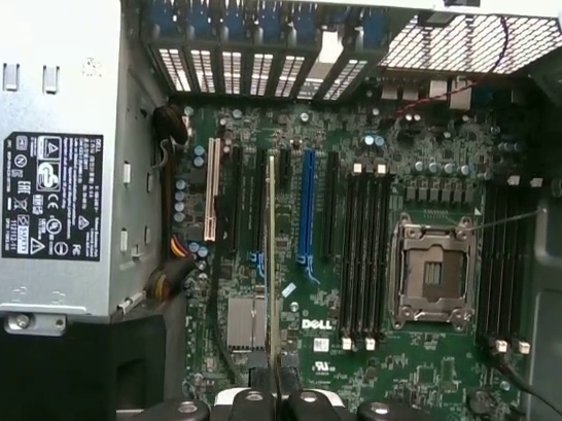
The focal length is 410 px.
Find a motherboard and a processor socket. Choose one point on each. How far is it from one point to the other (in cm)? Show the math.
Motherboard: pixel (386, 188), depth ~ 35.3 cm
Processor socket: pixel (434, 268), depth ~ 35.8 cm
Offset in the image plane ~ 8.3 cm
Depth offset = 35.8 - 35.3 = 0.5 cm
Total distance = sqrt(offset in the image plane**2 + depth offset**2) = sqrt(8.3**2 + 0.5**2) = 8.3 cm
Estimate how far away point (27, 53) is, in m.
0.20
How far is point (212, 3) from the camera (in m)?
0.23
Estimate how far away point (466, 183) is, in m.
0.36
